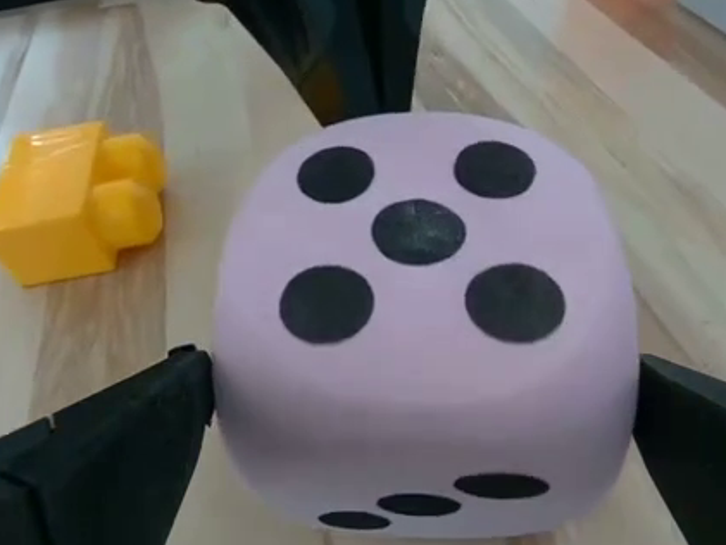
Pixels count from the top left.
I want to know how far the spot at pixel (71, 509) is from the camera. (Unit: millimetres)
65 millimetres
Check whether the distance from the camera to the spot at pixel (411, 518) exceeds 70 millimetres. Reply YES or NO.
YES
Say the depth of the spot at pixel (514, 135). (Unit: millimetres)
122 millimetres
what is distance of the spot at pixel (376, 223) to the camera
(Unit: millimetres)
109 millimetres
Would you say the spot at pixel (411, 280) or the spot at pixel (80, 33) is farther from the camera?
the spot at pixel (80, 33)
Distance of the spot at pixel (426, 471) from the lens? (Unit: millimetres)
93 millimetres
